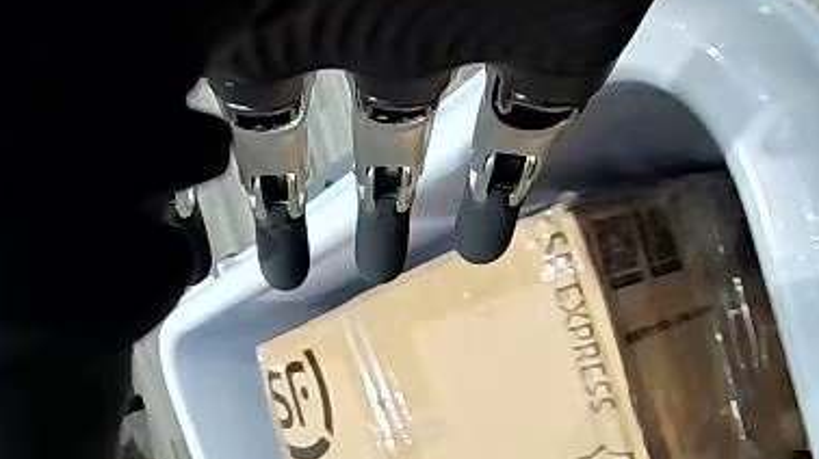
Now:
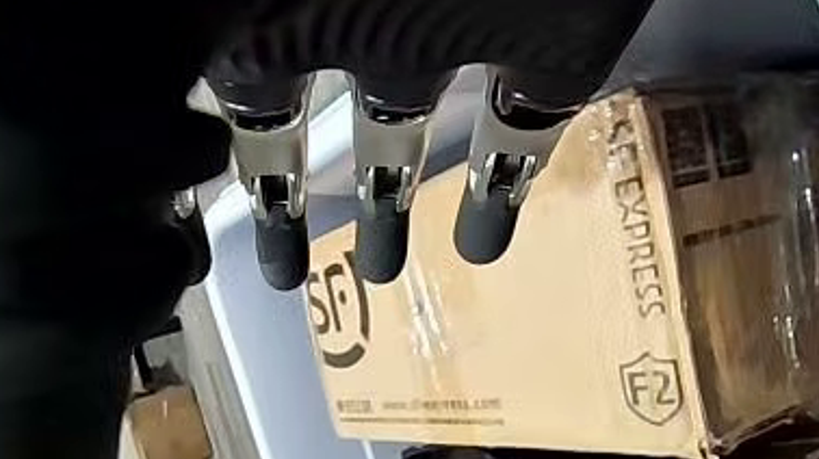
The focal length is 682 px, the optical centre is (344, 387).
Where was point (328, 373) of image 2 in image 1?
out of view
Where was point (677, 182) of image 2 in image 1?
[613, 285]
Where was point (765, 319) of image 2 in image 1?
[711, 405]
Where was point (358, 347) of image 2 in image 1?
[323, 441]
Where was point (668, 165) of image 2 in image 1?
[603, 270]
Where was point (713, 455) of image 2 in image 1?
out of view
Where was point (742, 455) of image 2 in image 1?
out of view
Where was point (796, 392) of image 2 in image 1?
out of view
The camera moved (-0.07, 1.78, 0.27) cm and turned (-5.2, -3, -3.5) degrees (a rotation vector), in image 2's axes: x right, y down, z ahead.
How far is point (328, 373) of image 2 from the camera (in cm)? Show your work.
In image 1: out of view, so can't triangulate
Depth ~ 42.4 cm
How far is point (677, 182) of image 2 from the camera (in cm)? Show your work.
In image 1: (613, 285)
Lens distortion: small
With the camera's turn undone = (613, 285) rotated by (5.2, 3, 3.5) degrees = (668, 236)
Disparity in y = 236 - 182 = 54 px
Pixels from centre = 236 - 387 = -151 px
Depth = (focal length * move down - pixels from centre * move ahead) / disparity = (682 * 1.78 - (-151) * 0.27) / 54 = (1213.96 - (-40.77)) / 54 = 1254.73 / 54 = 23.2 cm
